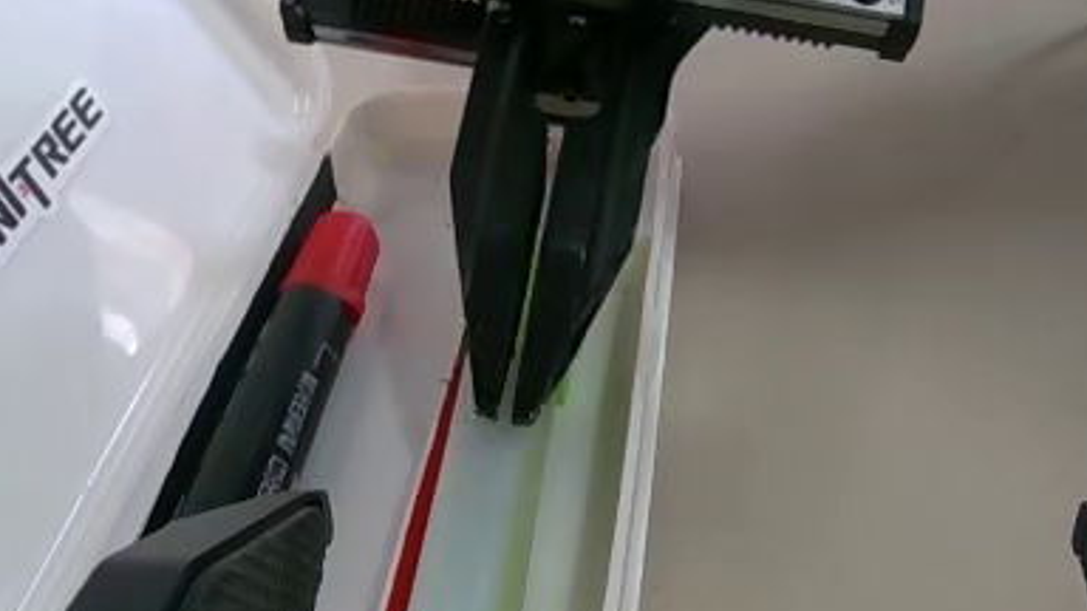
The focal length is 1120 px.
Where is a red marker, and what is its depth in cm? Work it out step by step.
Pixel: (270, 422)
Opposite edges: (252, 356), (329, 392)
Size in the image = √((329 − 252)² + (392 − 356)²) = 85 px
Actual size ≈ 1.8 cm
Depth = focal length × actual size ÷ size in the image = 1120 × 1.8 ÷ 85 = 23.7 cm
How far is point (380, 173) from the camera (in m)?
0.289
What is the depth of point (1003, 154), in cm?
28.8
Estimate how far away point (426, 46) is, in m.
0.216
